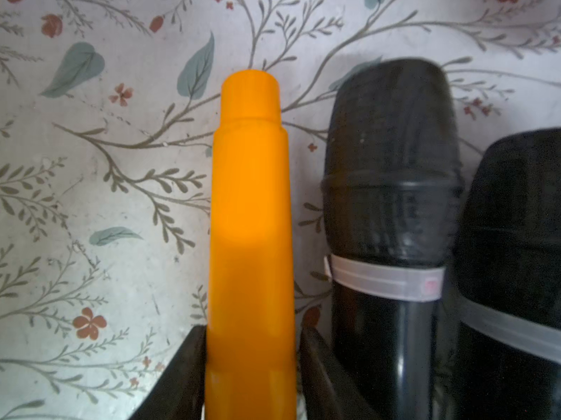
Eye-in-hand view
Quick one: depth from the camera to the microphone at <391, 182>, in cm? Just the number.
7.1
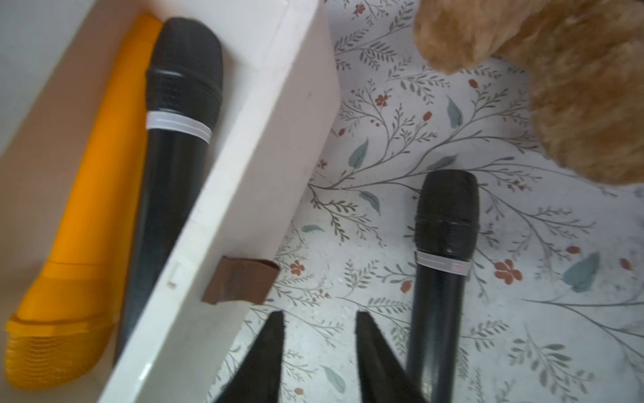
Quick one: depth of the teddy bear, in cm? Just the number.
13.4
